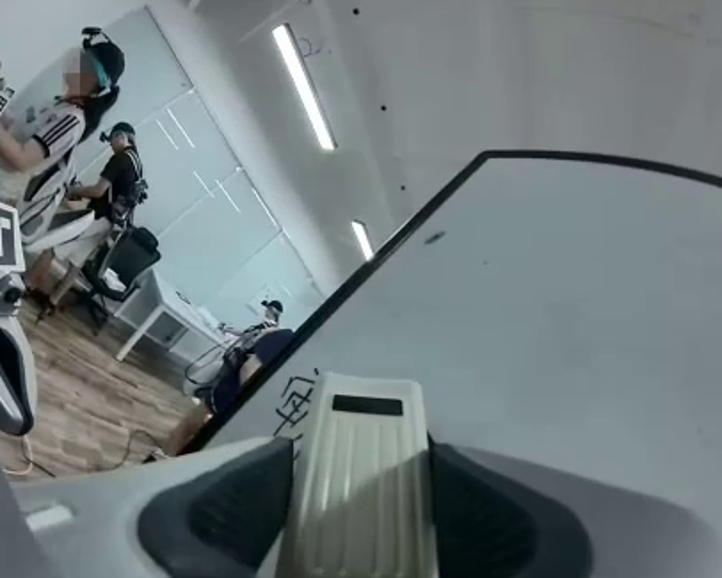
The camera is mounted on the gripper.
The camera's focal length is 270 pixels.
Q1. Range to pixel (271, 166) (metres)?
A1. 3.58 meters

Q2. Identify the one closer to the camera: pixel (381, 198) or the cream ribbed plastic eraser @ (354, 513).
A2. the cream ribbed plastic eraser @ (354, 513)

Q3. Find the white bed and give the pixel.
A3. I don't see a white bed.

